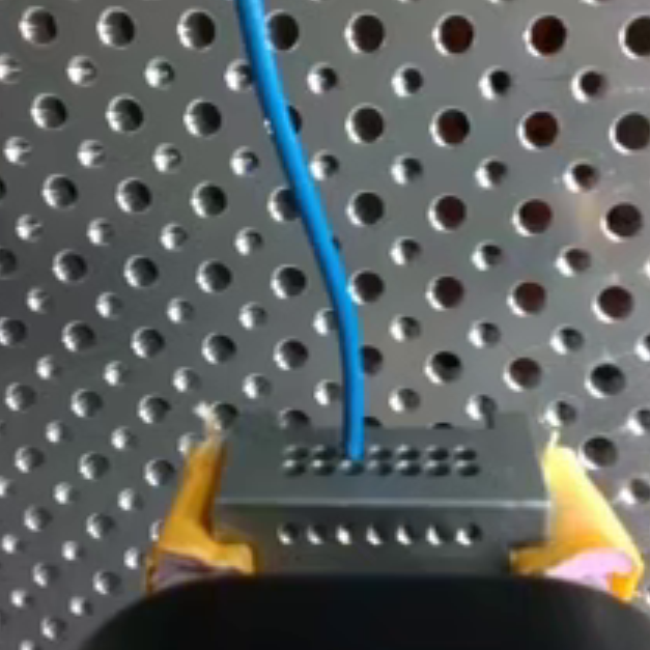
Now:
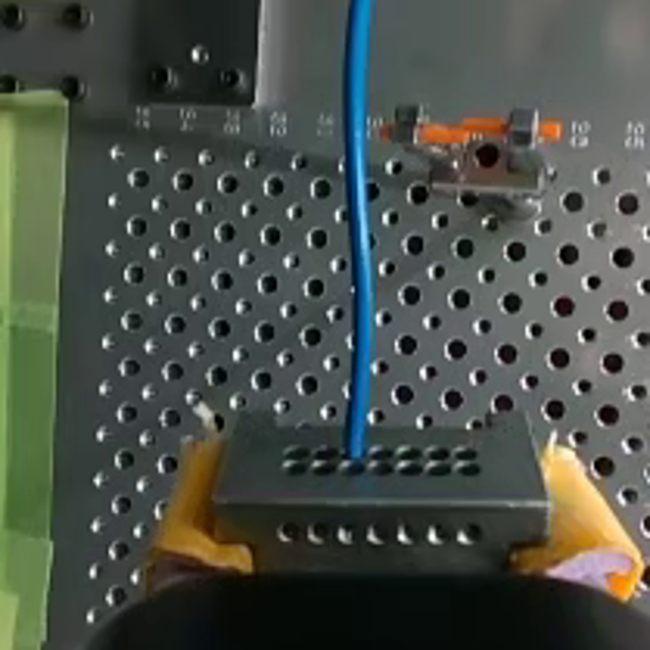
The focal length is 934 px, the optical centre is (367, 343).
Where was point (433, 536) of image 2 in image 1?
moved
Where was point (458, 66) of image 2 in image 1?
out of view
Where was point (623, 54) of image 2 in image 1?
out of view
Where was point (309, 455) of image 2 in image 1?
on the gripper
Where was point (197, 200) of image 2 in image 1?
out of view
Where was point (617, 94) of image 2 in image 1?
out of view
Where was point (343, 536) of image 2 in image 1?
moved
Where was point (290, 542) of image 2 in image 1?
moved
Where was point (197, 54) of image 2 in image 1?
out of view
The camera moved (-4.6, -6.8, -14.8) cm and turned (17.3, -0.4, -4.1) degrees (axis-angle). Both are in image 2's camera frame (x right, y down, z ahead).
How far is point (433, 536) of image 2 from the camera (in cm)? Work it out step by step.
Match in image 1: it moved, so can't triangulate
Estimated depth: about 11.4 cm
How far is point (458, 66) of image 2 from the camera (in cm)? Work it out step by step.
Match in image 1: out of view, so can't triangulate
Estimated depth: about 36.3 cm
